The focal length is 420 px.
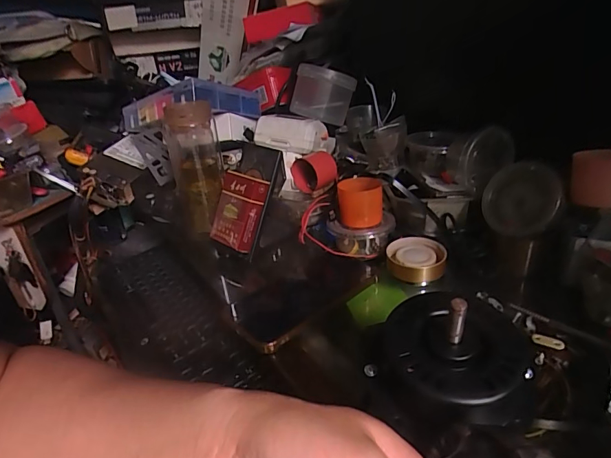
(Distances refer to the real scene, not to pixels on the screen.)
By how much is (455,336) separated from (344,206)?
25.8 cm

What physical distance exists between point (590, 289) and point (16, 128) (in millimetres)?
940

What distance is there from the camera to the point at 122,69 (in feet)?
2.714

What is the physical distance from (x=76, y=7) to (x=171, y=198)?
594 millimetres

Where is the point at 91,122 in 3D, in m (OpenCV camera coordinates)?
(-0.499, -0.250, 0.989)

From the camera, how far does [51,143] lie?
90.8 centimetres

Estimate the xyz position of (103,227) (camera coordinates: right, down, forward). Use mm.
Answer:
(-395, -2, 829)

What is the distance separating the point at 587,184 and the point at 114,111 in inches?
37.96

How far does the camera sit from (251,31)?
71.1 cm

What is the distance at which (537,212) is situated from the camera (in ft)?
1.384

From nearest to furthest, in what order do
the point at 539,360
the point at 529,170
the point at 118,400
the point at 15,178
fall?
the point at 118,400, the point at 539,360, the point at 529,170, the point at 15,178

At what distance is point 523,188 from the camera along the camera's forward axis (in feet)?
1.445

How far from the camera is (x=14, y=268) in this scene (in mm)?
766

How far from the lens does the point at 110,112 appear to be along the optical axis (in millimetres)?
1002

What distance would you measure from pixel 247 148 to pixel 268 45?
23.3cm

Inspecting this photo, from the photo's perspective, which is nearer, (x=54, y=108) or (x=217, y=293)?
(x=217, y=293)

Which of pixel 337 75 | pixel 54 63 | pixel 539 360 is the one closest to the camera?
pixel 539 360

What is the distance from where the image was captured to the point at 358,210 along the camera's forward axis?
0.495 meters

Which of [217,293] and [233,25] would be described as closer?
[217,293]

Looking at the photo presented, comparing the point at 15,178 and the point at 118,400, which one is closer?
the point at 118,400

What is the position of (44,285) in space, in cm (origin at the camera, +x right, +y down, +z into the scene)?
(-49.2, 10.7, 79.8)

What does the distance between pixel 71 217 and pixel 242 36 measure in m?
0.429

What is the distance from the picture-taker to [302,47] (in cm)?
68.9
